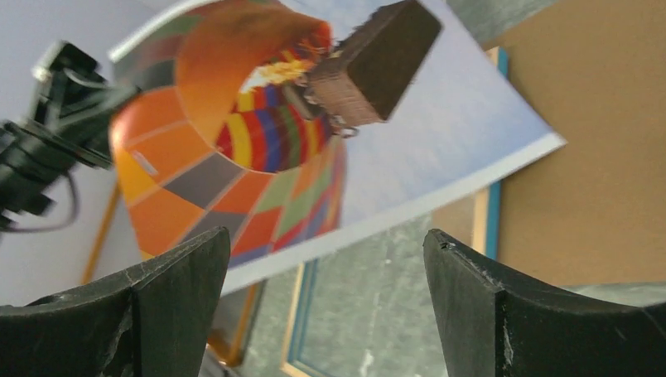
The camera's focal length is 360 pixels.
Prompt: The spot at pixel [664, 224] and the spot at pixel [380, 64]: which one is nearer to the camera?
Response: the spot at pixel [664, 224]

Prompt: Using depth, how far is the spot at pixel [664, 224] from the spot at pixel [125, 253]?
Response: 845 millimetres

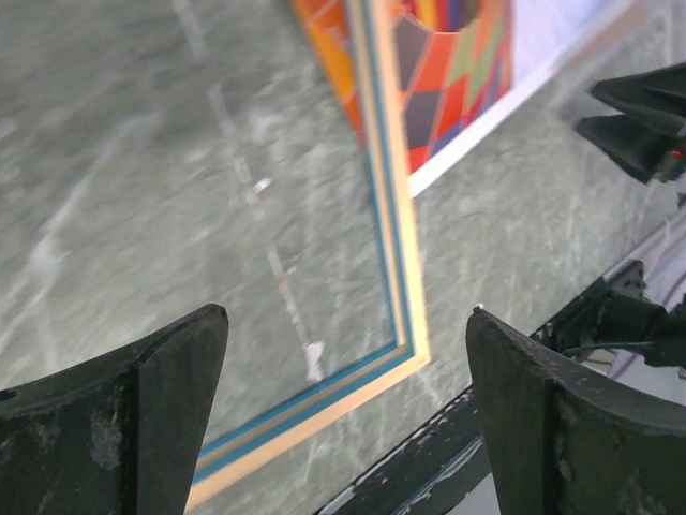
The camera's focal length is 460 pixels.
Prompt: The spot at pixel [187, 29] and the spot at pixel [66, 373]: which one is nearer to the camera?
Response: the spot at pixel [66, 373]

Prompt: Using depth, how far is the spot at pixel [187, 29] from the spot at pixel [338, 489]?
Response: 344 millimetres

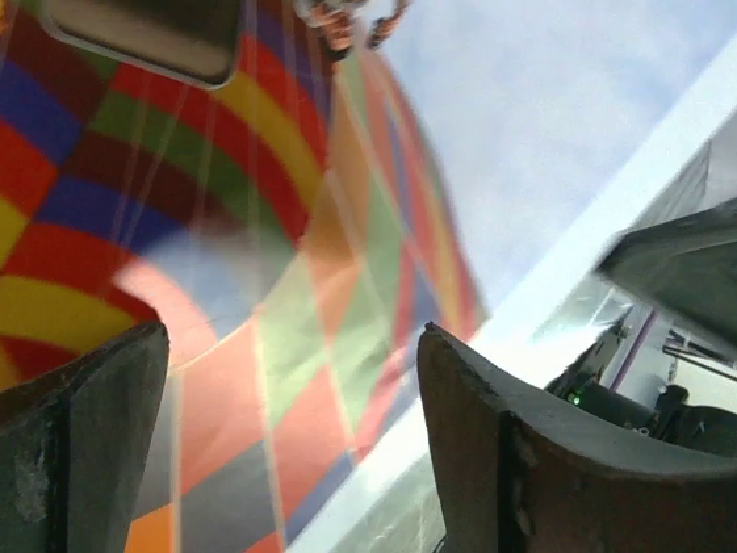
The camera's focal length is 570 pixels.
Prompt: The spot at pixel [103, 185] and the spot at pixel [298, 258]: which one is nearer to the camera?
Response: the spot at pixel [103, 185]

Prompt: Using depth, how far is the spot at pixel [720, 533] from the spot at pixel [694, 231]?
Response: 164 millimetres

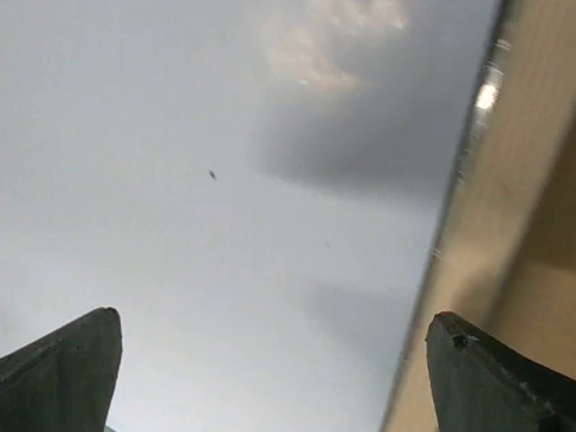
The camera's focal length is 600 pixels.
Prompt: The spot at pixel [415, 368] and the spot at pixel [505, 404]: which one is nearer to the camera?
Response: the spot at pixel [505, 404]

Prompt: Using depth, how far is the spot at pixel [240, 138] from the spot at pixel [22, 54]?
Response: 92 millimetres

